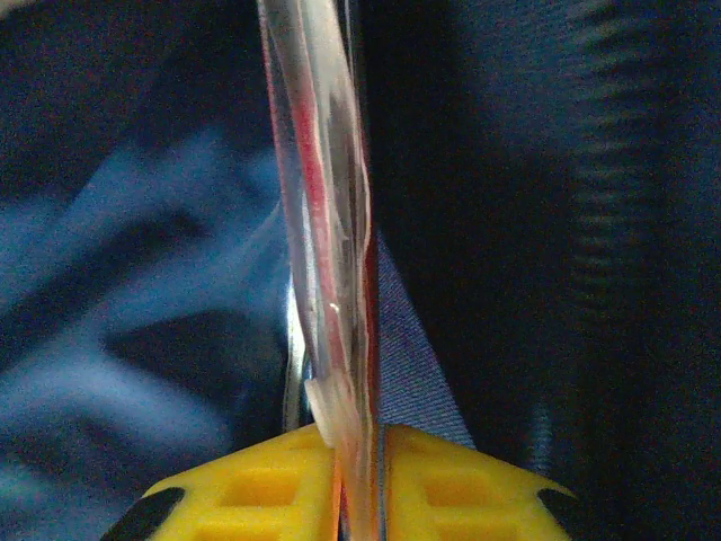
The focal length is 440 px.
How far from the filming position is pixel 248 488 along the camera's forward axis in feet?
0.234

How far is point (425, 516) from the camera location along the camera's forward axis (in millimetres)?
58

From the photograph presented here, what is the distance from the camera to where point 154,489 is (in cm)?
6.4

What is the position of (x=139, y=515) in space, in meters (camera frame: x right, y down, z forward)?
(-0.029, 0.032, 0.058)

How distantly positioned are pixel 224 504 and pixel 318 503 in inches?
0.53

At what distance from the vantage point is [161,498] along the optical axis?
6.1 centimetres

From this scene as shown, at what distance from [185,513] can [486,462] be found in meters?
0.046

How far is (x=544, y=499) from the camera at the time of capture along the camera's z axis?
0.061 m

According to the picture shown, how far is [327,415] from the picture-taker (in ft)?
0.250

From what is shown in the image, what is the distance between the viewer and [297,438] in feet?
0.264

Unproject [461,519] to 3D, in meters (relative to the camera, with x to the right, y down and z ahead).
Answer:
(0.013, 0.032, 0.058)

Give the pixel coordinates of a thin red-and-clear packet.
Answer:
(327, 225)

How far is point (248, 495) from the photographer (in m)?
0.071
